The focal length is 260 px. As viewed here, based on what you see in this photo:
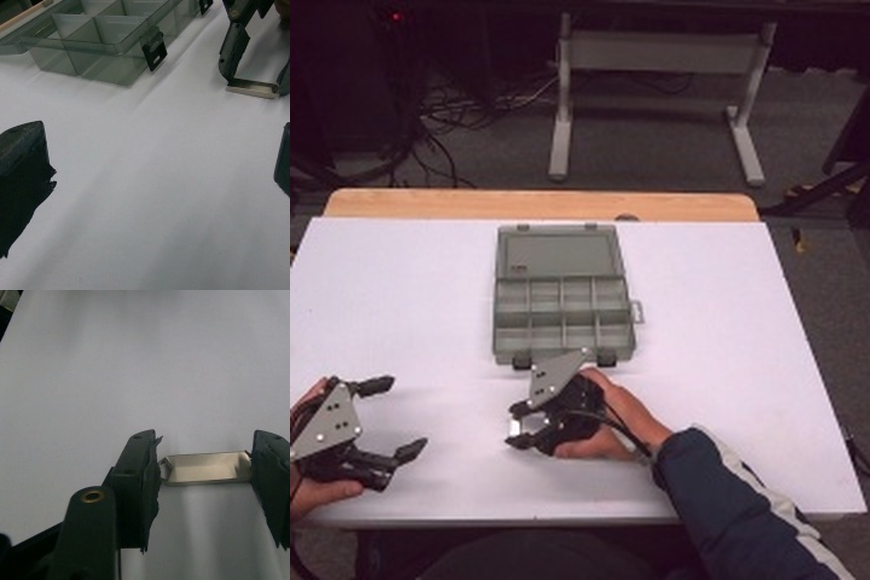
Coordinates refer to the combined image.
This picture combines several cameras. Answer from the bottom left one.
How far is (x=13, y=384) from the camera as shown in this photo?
0.147 metres

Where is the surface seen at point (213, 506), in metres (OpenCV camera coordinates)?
(0.027, 0.029, 0.101)

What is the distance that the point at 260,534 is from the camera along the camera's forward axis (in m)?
0.094

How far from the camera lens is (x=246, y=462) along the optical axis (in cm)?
9.2

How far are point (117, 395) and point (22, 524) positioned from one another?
7.0 cm

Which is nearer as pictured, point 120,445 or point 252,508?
point 252,508

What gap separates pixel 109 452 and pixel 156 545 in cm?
4.5

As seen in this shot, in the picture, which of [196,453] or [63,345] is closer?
[196,453]

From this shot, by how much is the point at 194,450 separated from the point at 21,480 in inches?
2.93

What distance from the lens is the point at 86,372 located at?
146 mm

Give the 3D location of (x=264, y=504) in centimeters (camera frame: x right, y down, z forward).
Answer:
(4.3, 2.5, 9.1)

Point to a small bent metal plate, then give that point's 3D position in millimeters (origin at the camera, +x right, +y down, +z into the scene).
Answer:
(204, 468), at (25, 14, 107)

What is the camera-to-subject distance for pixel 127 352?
0.151 meters

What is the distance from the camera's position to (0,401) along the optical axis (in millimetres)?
142

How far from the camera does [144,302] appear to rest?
0.173m

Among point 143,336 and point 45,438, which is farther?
point 143,336

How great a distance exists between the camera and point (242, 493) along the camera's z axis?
0.334 ft

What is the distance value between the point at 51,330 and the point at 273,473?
0.152m
